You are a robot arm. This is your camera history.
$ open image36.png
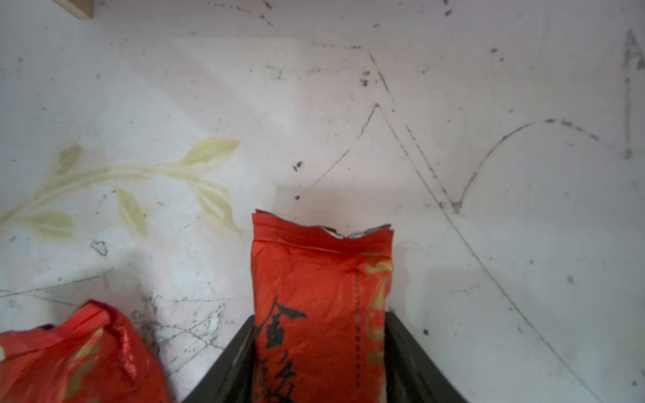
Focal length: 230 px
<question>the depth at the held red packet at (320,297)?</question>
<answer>2.9 in.</answer>
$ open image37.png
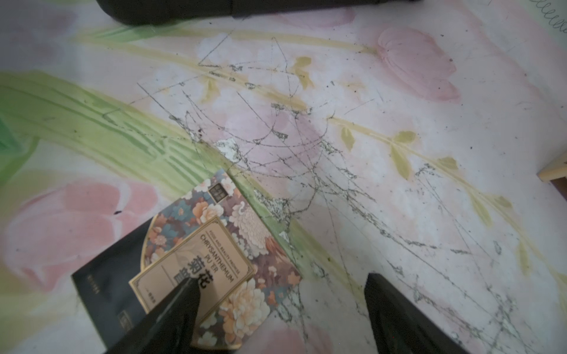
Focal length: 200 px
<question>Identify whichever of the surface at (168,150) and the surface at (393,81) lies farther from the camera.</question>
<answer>The surface at (393,81).</answer>
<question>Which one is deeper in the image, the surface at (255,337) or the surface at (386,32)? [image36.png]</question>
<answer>The surface at (386,32).</answer>
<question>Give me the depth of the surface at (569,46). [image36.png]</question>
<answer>3.8 in.</answer>
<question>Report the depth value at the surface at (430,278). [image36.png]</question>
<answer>3.9 in.</answer>
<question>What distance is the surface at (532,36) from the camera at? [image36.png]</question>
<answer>3.9 in.</answer>
